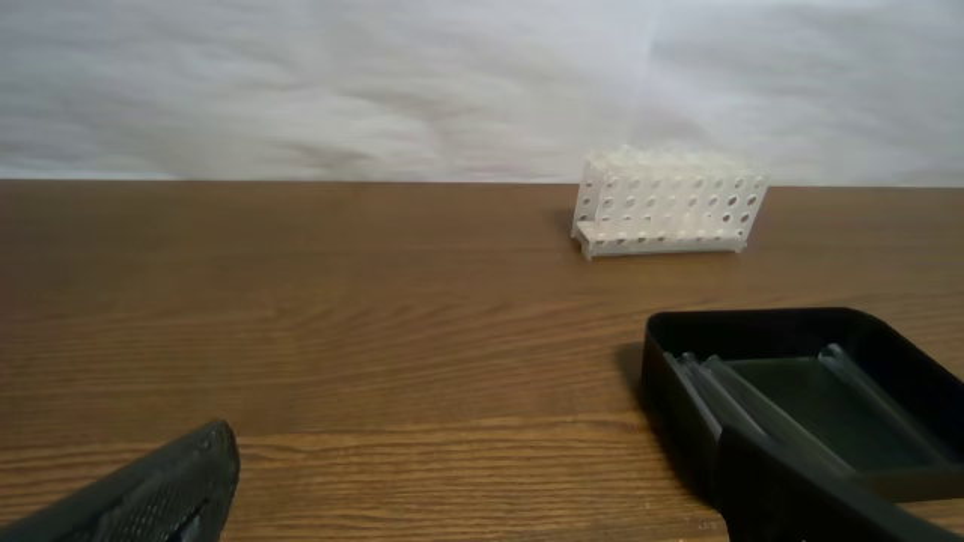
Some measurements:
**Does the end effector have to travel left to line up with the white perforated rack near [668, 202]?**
No.

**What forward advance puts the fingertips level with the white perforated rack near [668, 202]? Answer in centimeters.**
37.4 centimeters in the pointing direction.

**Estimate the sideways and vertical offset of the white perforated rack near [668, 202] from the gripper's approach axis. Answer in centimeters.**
It's 17.3 centimeters right and 7.0 centimeters down in the gripper's frame.

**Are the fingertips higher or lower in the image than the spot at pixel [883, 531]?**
In the image, the fingertips appear higher than the spot at pixel [883, 531].

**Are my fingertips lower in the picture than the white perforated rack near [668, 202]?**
Yes.

